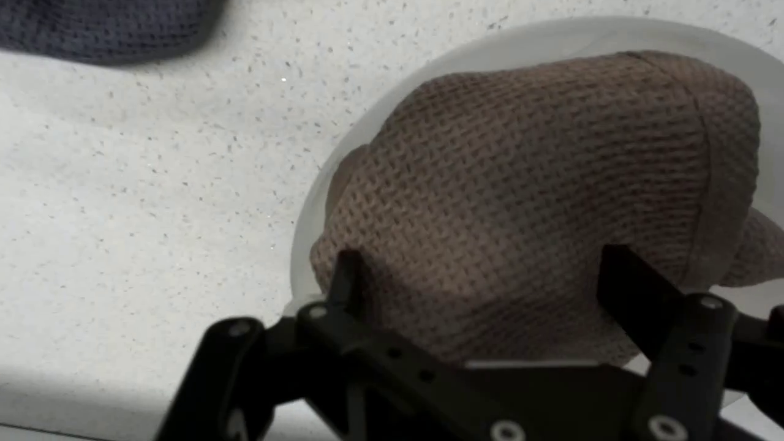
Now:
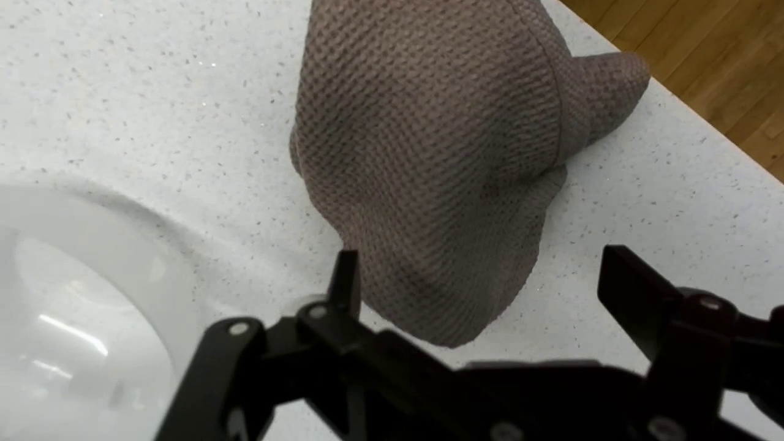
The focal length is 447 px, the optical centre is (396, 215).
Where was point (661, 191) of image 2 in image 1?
out of view
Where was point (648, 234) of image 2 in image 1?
out of view
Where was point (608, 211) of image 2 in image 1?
out of view
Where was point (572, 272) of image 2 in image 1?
out of view
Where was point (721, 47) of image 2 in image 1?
out of view
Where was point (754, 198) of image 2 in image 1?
out of view
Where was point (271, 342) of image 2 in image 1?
on the gripper
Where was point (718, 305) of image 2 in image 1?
on the gripper
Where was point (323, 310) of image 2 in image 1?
on the gripper
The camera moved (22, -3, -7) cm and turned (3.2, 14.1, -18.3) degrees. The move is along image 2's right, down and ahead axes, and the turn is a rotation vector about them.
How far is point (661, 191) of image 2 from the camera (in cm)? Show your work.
Same point in image 1: out of view, so can't triangulate
Depth ≈ 29.0 cm
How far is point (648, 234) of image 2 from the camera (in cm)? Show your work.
Same point in image 1: out of view, so can't triangulate
Depth ≈ 30.5 cm
